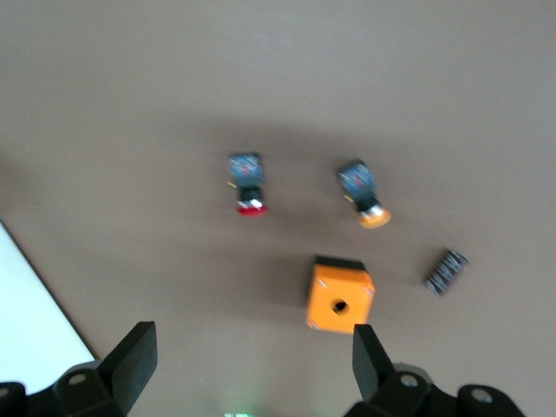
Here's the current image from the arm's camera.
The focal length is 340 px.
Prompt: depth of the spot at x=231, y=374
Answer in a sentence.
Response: By my estimate, the spot at x=231, y=374 is 57.1 centimetres from the camera.

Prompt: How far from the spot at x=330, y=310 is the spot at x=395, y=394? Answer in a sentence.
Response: The distance separating the spot at x=395, y=394 and the spot at x=330, y=310 is roughly 35.3 centimetres.

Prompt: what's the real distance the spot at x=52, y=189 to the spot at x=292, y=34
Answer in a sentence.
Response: A straight line from the spot at x=52, y=189 to the spot at x=292, y=34 would be 38.0 centimetres long.

